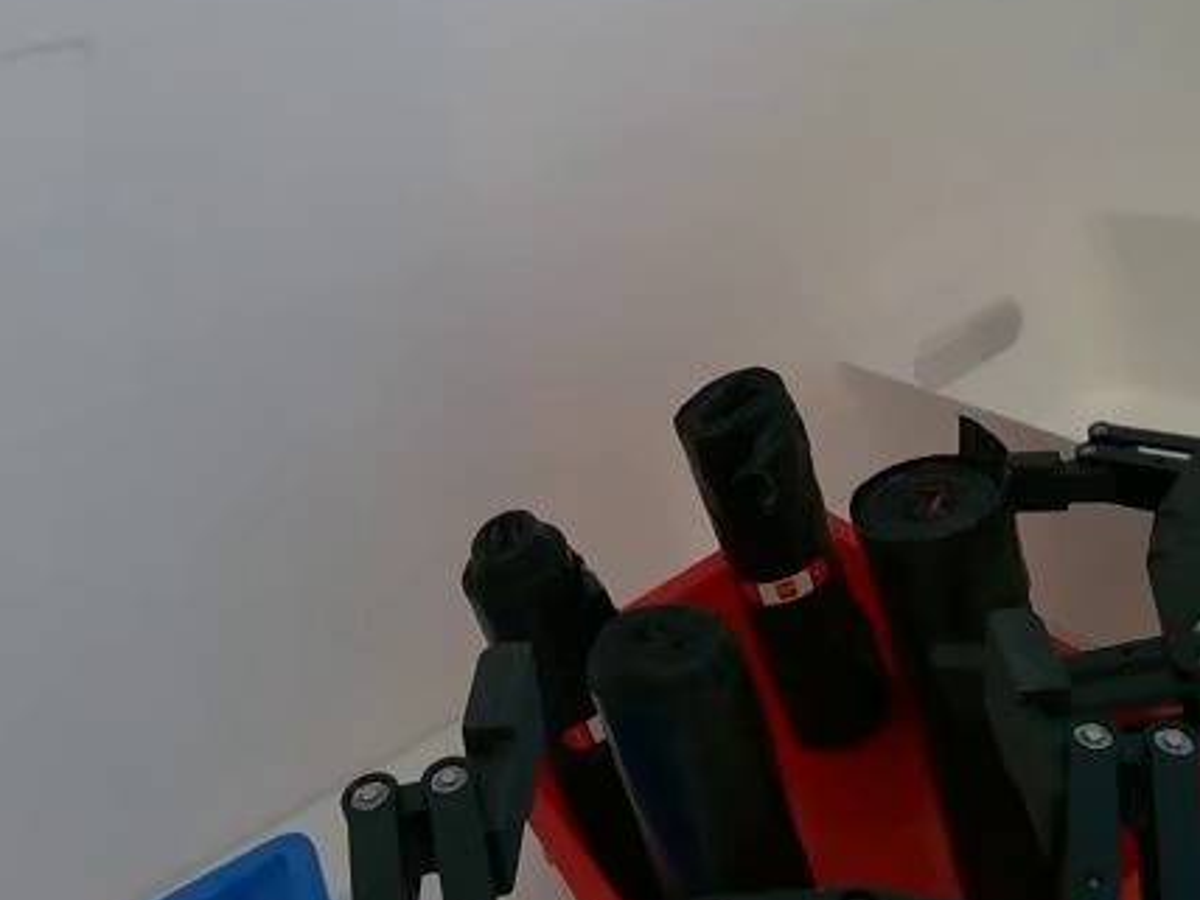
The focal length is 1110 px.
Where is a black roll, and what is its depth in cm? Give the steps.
Location: (699, 752)
Endpoints: (623, 779), (768, 733)
Size in pixels = sqrt((768 - 623)^2 + (779 - 733)^2) = 152 px
True size ≈ 3.9 cm
Depth = focal length * true size / size in pixels = 1110 * 3.9 / 152 = 28.5 cm
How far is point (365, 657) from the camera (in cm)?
51.2
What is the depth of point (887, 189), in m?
0.61
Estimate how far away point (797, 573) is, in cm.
41.3
